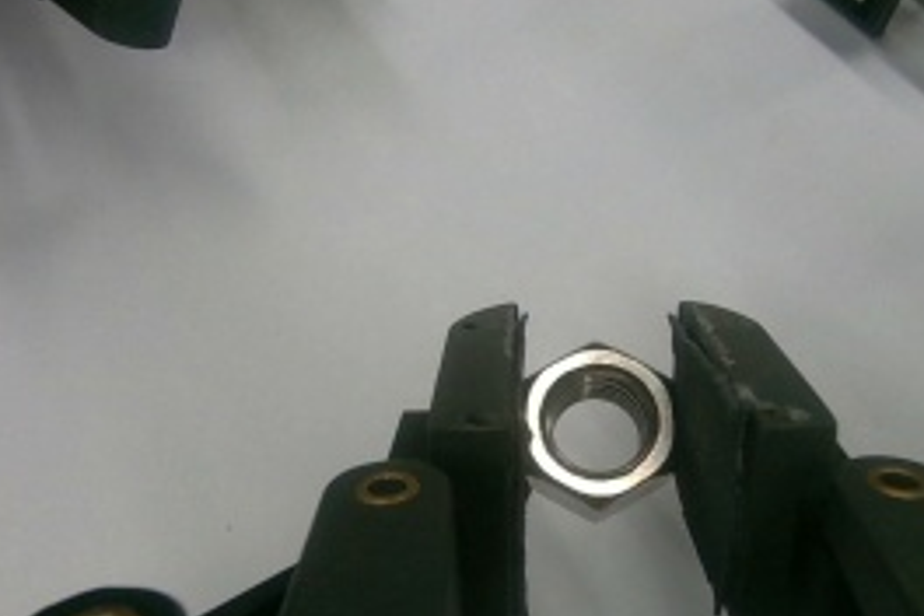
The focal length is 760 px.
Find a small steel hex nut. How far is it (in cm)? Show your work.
Pixel: (593, 376)
Edges: (600, 348), (600, 519)
Size in the image = 519 - 348 = 171 px
Actual size: about 2.1 cm
Distance from the camera = focal length * actual size / size in the image = 760 * 2.1 / 171 = 9.3 cm
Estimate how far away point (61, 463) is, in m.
0.161
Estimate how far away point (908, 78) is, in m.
0.151
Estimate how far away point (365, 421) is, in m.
0.148
